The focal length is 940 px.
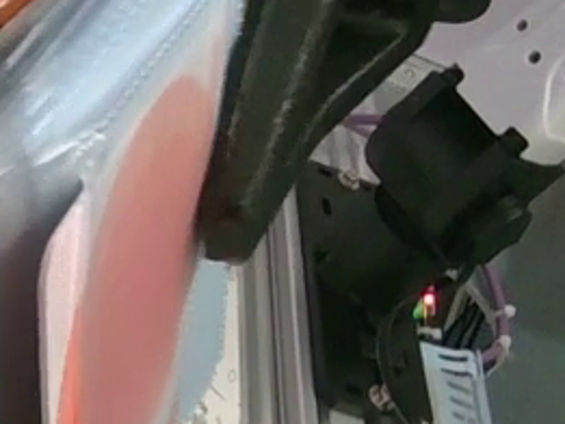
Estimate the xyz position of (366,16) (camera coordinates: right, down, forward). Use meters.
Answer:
(0.012, -0.031, 0.159)

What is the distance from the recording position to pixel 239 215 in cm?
12.0

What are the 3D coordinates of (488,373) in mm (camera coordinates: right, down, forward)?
(122, 101, 628)

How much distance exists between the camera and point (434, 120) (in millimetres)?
520

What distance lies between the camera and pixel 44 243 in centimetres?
8.0

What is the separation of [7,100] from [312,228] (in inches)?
21.60

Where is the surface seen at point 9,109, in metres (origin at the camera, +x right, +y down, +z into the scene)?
(-0.022, -0.009, 0.075)

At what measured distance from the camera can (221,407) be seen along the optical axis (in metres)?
0.50

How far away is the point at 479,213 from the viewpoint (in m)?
0.53

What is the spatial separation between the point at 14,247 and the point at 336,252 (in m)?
0.52

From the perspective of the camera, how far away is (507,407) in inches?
24.22

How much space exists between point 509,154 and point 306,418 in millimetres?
170

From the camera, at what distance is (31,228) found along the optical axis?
0.259 feet

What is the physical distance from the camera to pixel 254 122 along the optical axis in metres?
0.12

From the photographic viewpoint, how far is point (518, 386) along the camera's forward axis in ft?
2.09
